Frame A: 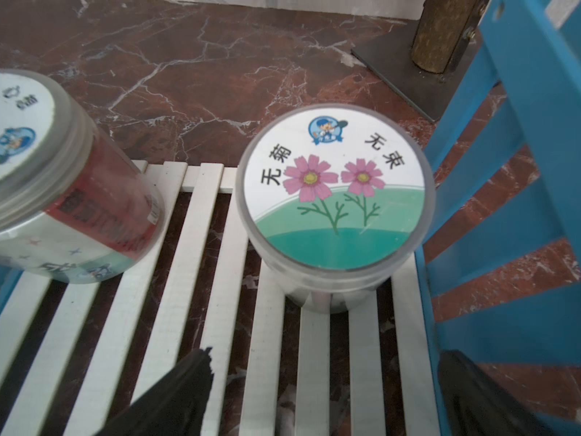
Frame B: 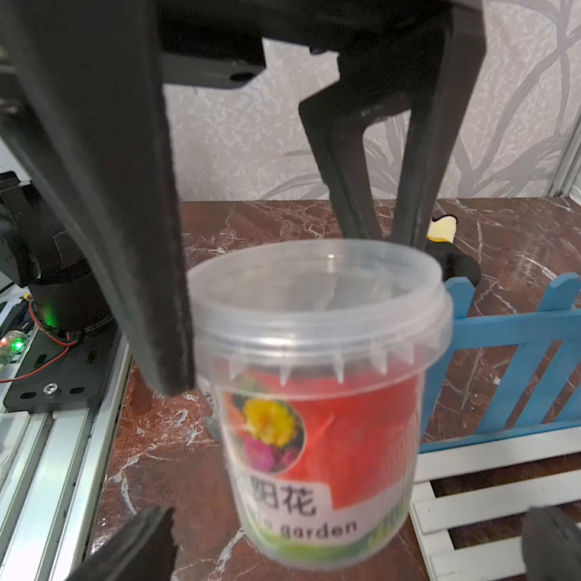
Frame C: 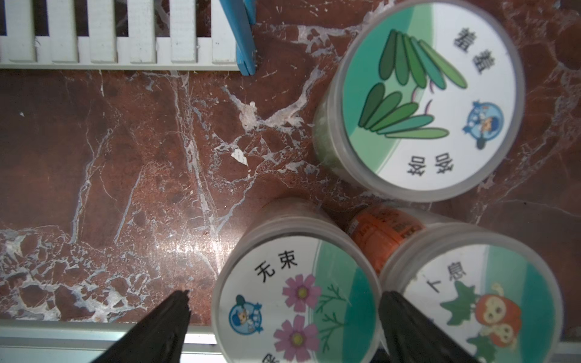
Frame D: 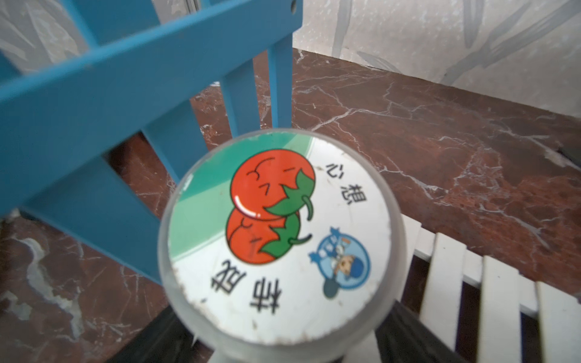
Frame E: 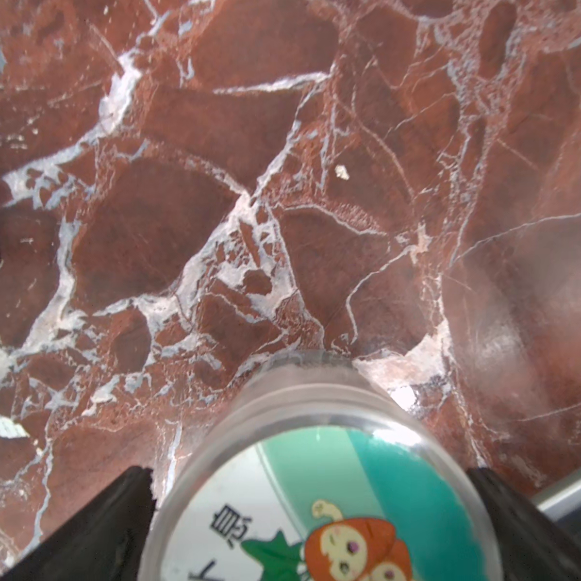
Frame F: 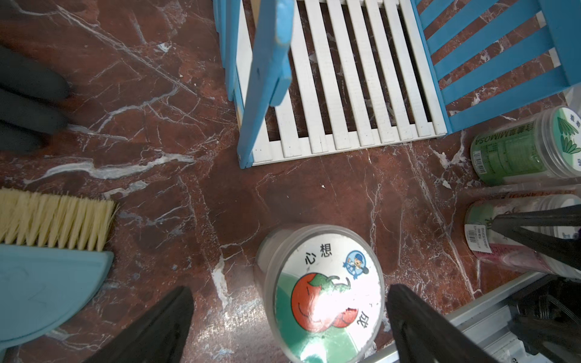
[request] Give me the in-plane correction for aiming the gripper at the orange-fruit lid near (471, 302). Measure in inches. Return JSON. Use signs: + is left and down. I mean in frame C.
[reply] {"left_in": -3.5, "down_in": 0.1}
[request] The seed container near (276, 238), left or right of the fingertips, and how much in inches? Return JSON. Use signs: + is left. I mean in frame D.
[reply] {"left_in": 0.1}
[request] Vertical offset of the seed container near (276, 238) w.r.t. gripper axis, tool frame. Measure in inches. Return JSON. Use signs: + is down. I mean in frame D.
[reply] {"down_in": -1.7}
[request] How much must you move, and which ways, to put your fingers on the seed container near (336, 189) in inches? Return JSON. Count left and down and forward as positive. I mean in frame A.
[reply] {"left_in": -0.2, "down_in": -2.1, "forward_in": 1.3}
